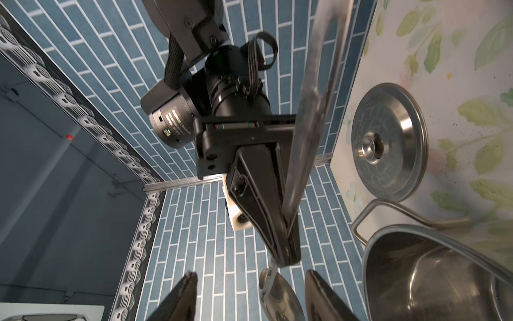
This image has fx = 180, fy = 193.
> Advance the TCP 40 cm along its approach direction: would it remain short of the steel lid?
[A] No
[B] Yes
[A] No
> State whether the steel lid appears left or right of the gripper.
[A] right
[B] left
[A] right
